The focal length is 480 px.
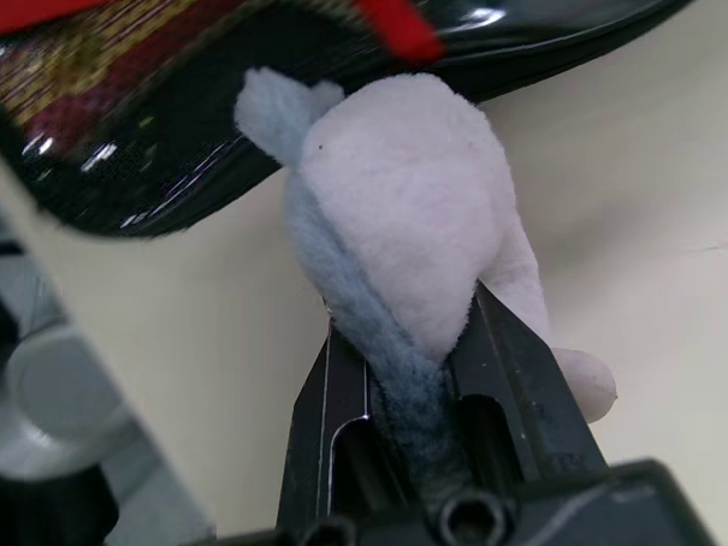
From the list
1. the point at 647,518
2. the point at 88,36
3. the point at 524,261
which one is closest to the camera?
the point at 647,518

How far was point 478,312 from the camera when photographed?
0.072m

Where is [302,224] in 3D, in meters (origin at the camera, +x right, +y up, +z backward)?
(-0.009, 0.007, -0.070)

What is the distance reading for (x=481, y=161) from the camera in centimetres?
7.5

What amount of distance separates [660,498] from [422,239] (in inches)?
1.55

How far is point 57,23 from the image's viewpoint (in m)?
0.141

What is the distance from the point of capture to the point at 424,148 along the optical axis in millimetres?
70

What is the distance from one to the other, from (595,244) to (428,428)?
11.1 centimetres

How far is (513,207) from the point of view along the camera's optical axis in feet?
0.277

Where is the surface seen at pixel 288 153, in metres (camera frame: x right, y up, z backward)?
(-0.012, 0.019, -0.074)

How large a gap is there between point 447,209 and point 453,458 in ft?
0.118

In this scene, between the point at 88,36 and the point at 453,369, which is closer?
the point at 453,369

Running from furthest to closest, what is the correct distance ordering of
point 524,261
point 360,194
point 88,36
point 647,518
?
1. point 88,36
2. point 524,261
3. point 360,194
4. point 647,518

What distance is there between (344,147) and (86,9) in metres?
0.123

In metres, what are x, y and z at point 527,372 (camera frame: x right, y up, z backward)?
(0.022, -0.013, -0.063)

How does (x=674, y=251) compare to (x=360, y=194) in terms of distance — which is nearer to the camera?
(x=360, y=194)

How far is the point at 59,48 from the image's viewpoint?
0.464 feet

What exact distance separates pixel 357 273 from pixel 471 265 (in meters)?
0.017

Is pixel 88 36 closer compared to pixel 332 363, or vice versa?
pixel 332 363

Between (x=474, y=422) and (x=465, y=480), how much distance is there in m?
0.011

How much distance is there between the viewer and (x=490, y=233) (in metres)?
0.074

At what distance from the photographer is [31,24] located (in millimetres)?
141

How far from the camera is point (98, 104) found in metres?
0.143
